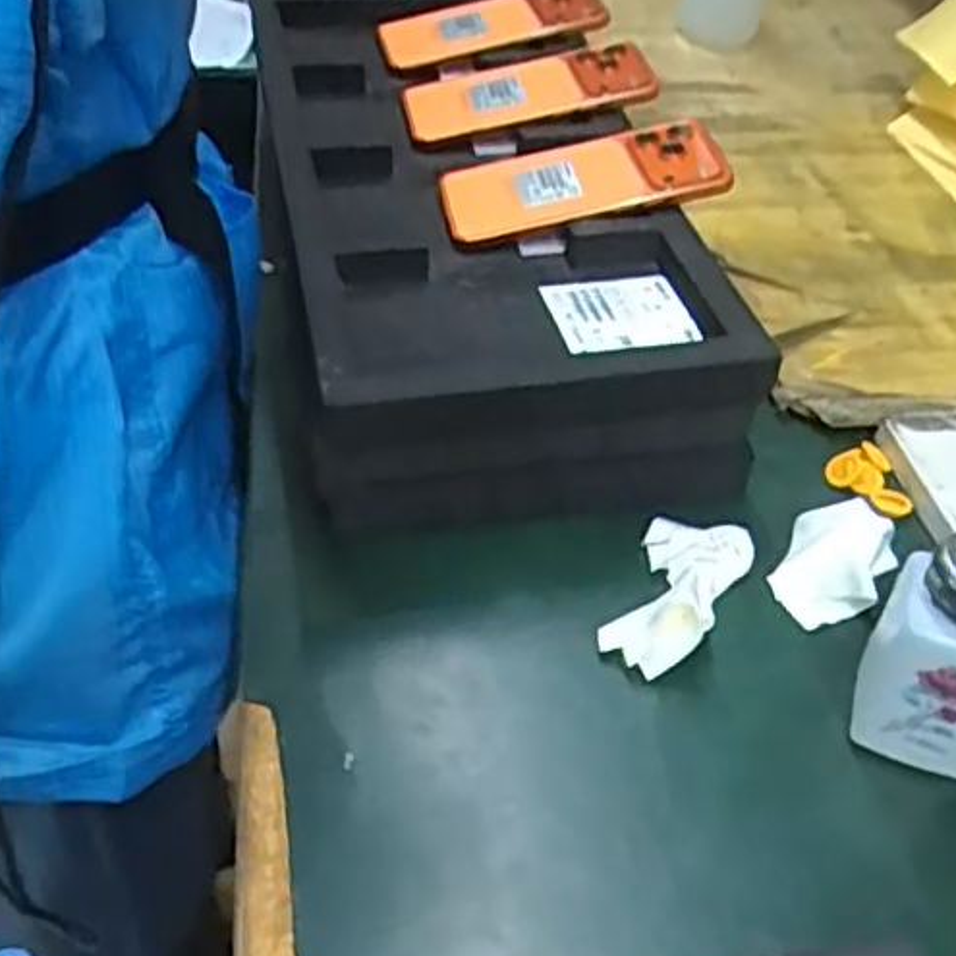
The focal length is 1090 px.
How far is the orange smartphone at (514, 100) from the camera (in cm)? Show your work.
Opposite edges: (406, 121), (651, 68)
Real size across the line of sight ≈ 16.6 cm
Apparent size = √((651 - 406)² + (121 - 68)²) = 251 px
Distance from the camera = focal length × real size / apparent size = 1090 × 16.6 / 251 = 72.1 cm
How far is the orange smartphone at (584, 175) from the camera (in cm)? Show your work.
Opposite edges: (441, 210), (722, 151)
Real size across the line of sight ≈ 16.6 cm
Apparent size = √((722 - 441)² + (210 - 151)²) = 287 px
Distance from the camera = focal length × real size / apparent size = 1090 × 16.6 / 287 = 63.0 cm
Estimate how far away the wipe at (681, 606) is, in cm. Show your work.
Opposite edges: (736, 524), (644, 680)
Real size across the line of sight ≈ 8.6 cm
Apparent size = √((736 - 644)² + (680 - 524)²) = 181 px
Distance from the camera = focal length × real size / apparent size = 1090 × 8.6 / 181 = 51.8 cm
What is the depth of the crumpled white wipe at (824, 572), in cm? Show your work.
Opposite edges: (868, 503), (800, 627)
Real size across the line of sight ≈ 7.0 cm
Apparent size = √((868 - 800)² + (627 - 503)²) = 141 px
Distance from the camera = focal length × real size / apparent size = 1090 × 7.0 / 141 = 54.1 cm
